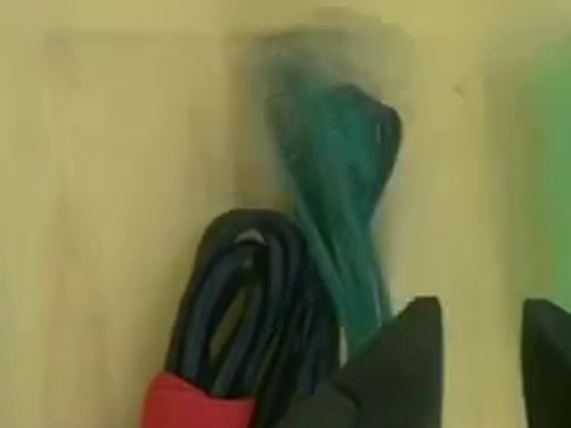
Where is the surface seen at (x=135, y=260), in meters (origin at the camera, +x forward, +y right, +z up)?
(0.229, -0.045, -0.015)

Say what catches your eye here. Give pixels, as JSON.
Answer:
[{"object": "red tie", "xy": [194, 414]}]

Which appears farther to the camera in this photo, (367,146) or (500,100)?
(500,100)

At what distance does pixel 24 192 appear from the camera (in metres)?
0.22

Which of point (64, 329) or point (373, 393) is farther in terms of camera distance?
point (64, 329)

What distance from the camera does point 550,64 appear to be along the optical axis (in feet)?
0.77

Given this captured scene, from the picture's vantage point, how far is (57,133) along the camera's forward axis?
0.22 metres

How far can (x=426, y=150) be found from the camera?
25.6 centimetres

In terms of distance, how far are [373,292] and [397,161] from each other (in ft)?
0.17

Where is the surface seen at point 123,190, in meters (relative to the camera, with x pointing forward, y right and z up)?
(0.229, -0.049, 0.007)

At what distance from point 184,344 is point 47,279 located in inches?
1.85

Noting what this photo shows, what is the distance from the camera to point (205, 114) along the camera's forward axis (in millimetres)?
236

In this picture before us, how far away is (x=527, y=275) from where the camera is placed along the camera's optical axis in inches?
10.12

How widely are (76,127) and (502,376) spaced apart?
17.8cm

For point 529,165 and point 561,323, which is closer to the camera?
point 561,323

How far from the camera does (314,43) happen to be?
0.805 feet

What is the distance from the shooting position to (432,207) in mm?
257

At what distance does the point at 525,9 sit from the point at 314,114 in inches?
3.08
